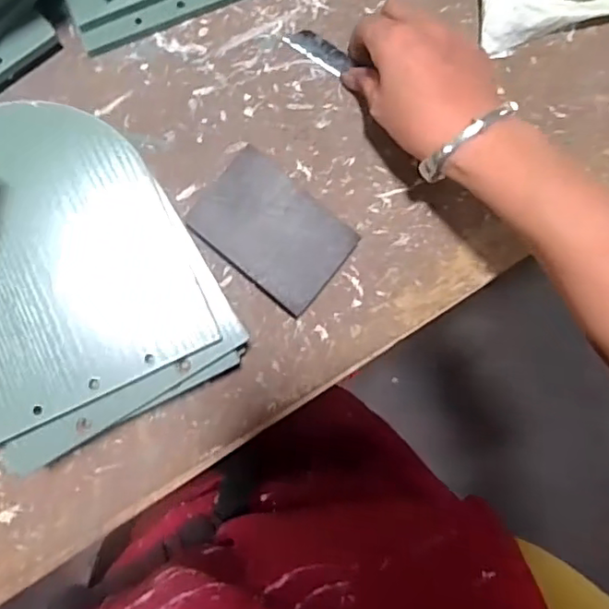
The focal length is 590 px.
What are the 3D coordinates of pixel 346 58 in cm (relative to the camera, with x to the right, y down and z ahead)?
(3.1, -18.2, 41.9)

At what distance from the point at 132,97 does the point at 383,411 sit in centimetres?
114.1

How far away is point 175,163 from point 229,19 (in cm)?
11.5

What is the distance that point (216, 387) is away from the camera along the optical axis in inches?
16.06

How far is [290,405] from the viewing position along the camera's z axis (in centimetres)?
41.8

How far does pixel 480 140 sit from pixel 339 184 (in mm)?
118

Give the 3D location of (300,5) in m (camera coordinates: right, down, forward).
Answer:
(-0.003, -0.223, 0.415)

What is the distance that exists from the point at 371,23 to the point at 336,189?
115mm

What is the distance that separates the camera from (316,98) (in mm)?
418

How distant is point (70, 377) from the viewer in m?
0.320

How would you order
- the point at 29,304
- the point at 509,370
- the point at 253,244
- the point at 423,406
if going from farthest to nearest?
the point at 423,406, the point at 509,370, the point at 253,244, the point at 29,304

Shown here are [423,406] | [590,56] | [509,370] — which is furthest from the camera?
[423,406]

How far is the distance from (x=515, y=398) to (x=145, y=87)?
1.052 m

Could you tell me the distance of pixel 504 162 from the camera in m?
0.321

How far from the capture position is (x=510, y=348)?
123.2 cm

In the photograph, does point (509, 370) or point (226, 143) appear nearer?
point (226, 143)

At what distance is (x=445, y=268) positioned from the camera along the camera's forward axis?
42.9 centimetres

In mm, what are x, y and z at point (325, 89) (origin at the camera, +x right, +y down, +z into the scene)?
(15, -158, 418)

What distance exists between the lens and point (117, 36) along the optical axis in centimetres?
38.9

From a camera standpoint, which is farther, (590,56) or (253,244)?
(590,56)

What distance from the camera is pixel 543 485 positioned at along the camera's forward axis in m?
1.238

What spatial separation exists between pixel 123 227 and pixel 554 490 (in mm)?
1130

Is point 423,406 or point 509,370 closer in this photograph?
point 509,370
